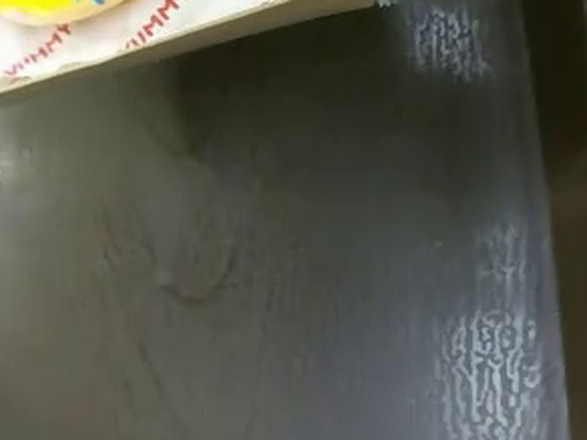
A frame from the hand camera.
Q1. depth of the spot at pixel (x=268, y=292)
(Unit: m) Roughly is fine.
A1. 0.22

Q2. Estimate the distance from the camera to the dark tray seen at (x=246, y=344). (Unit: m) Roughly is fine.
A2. 0.22

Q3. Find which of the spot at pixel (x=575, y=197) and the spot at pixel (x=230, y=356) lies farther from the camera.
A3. spot at pixel (x=230, y=356)

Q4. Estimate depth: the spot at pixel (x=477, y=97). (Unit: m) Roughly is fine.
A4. 0.21

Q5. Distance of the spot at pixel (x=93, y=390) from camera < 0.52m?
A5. Yes

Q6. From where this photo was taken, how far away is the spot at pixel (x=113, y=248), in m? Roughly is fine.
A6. 0.24

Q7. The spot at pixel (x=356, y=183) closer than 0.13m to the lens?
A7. No

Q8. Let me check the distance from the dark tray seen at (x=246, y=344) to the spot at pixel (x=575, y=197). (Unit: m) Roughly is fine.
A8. 0.11

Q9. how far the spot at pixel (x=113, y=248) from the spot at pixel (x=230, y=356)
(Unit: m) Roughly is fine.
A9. 0.06

